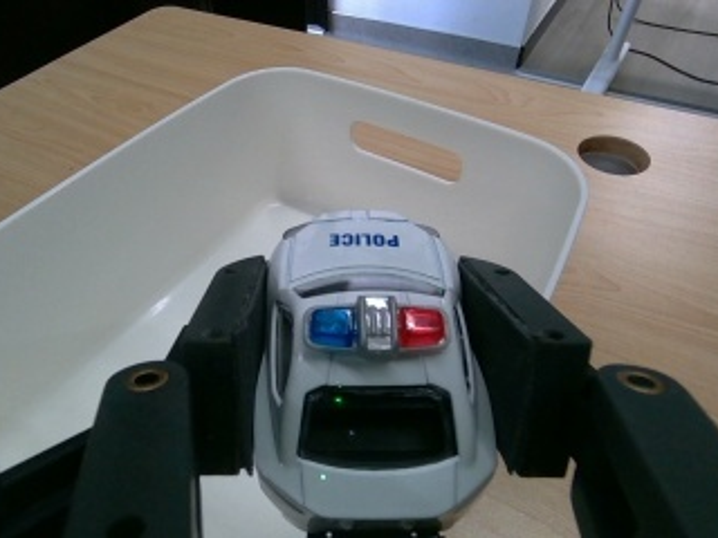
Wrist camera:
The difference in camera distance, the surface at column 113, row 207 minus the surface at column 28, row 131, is -0.174m.
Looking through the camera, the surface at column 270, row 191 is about 0.333m away.
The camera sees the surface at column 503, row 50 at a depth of 1.717m.
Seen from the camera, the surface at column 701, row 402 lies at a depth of 0.249m.
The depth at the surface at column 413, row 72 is 0.465m.
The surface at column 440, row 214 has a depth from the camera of 0.286m.
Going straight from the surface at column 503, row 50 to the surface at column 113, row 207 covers 1.760m.
